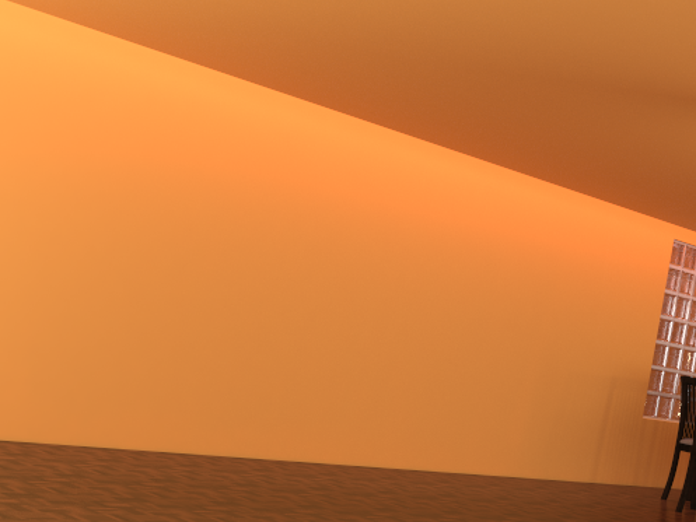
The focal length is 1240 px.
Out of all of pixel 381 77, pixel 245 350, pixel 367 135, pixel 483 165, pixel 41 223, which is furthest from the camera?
pixel 483 165

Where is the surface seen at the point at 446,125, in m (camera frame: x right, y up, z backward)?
(0.45, 0.62, -5.70)

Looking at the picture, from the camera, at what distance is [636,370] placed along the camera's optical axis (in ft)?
27.3

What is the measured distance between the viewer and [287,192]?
6.22 metres

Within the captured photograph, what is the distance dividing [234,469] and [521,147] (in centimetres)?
203

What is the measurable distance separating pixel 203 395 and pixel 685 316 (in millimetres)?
4109

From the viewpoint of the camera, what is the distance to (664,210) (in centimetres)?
720

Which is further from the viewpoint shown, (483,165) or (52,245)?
(483,165)

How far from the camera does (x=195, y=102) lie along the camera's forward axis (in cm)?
582

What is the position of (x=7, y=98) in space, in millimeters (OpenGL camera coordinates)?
(-1405, 668, -5206)

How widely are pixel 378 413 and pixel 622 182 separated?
1789 mm

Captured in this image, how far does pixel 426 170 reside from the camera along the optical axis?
6.86 metres

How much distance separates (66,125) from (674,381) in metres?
5.00

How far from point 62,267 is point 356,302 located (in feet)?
5.72

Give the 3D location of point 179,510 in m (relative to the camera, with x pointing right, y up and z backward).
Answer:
(-0.58, -0.87, -4.28)

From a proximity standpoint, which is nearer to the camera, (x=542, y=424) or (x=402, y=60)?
(x=402, y=60)

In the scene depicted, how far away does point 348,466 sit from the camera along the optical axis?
6561mm

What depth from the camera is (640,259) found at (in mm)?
8250

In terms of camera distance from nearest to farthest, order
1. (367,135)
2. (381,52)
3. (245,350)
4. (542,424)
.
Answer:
(381,52), (245,350), (367,135), (542,424)

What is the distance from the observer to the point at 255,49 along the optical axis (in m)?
4.82

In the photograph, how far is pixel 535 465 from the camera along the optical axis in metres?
7.69

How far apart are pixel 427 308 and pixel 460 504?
1471 mm

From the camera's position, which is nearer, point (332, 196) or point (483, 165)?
point (332, 196)
